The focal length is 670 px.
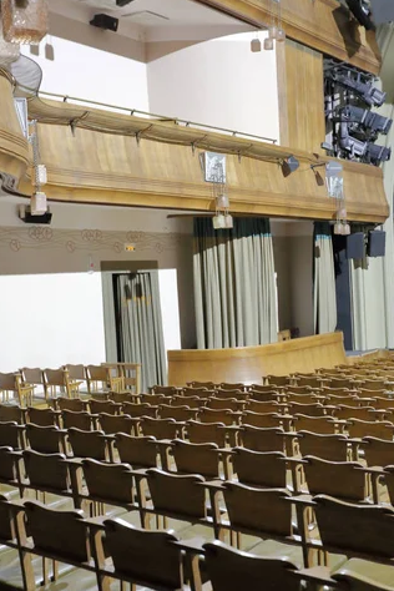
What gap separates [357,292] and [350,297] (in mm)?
203

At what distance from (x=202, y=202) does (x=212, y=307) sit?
209 centimetres

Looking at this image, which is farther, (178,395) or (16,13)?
(178,395)

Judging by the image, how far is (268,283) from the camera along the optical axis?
12.5 meters

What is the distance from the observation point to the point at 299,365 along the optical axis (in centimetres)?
1217

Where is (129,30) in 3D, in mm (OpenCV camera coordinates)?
(-1230, -4781, 12257)

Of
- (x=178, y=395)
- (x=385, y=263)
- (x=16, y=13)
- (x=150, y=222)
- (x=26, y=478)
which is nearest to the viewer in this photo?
(x=16, y=13)

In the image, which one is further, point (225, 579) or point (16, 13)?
point (16, 13)

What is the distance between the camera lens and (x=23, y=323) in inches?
367

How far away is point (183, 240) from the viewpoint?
1211cm

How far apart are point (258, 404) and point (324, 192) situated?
24.4ft

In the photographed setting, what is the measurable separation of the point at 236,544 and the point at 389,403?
3451 mm

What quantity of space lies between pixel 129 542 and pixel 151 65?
1132 centimetres

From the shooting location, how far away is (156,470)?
3.29 meters

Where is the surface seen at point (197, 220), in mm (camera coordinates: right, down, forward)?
(9, -1289, 11553)

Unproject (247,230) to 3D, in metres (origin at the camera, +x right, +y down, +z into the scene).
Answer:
(0.90, -1.17, 12.14)

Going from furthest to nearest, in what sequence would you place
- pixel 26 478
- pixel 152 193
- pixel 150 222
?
1. pixel 150 222
2. pixel 152 193
3. pixel 26 478

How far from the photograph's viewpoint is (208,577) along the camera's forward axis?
244 cm

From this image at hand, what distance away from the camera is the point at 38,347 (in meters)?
9.49

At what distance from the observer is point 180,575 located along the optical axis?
2.43m

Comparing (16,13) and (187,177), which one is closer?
(16,13)

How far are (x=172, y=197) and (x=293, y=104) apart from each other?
169 inches

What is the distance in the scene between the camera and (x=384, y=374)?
32.7 ft
